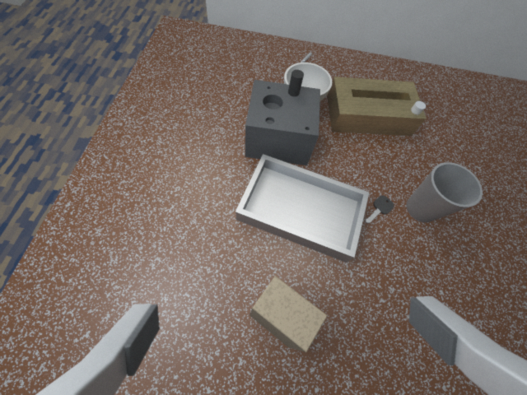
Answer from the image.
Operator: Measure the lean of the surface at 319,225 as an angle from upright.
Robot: ~90 deg
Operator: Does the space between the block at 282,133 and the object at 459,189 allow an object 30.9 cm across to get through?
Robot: nope
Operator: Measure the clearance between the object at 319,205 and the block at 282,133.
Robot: ~1.0 cm
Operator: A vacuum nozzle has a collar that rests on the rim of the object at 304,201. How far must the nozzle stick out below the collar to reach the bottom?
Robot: ~2.2 cm
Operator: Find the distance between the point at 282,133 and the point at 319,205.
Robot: ~11.8 cm
